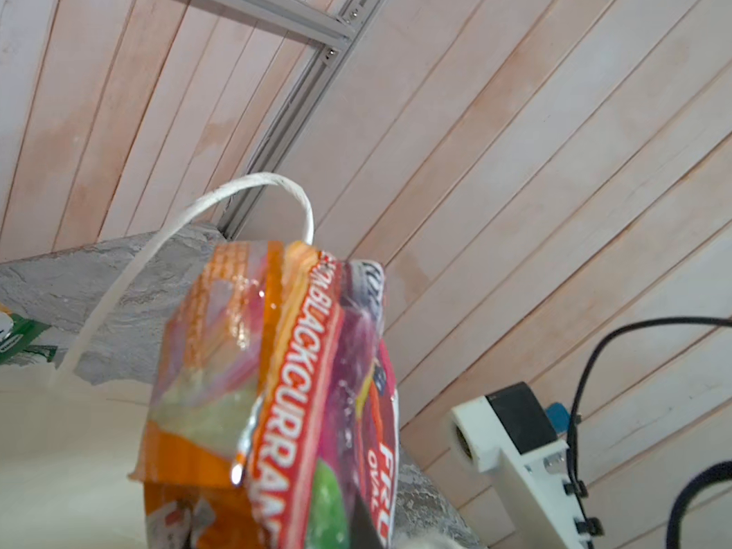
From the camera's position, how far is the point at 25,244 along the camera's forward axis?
489 millimetres

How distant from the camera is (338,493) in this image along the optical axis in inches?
2.81

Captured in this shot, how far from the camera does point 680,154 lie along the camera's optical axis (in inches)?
24.37

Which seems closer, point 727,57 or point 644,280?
point 727,57

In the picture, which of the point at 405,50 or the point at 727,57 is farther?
the point at 405,50

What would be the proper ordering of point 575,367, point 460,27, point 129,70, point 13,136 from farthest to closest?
1. point 575,367
2. point 460,27
3. point 129,70
4. point 13,136

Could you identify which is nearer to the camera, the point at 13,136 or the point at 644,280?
the point at 13,136

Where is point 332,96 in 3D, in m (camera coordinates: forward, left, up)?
(0.736, 0.058, 0.269)

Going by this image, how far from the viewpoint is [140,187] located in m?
0.595

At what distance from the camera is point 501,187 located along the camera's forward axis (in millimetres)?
692

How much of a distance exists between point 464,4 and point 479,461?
589 millimetres

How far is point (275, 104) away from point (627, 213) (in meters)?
0.504

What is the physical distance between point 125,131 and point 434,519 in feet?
2.067

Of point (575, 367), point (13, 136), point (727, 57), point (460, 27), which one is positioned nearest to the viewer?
point (13, 136)

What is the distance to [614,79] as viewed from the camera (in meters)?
0.621

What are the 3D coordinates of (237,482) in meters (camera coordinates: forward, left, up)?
(0.063, 0.018, -0.026)

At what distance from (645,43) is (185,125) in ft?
1.871

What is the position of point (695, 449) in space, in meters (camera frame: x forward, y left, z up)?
(0.684, -0.395, -0.197)

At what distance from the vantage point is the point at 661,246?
648 millimetres

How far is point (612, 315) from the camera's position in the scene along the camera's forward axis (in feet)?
2.244

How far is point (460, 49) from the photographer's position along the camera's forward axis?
2.183 feet

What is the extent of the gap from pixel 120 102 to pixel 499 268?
21.60 inches

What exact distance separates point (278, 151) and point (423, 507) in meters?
0.549
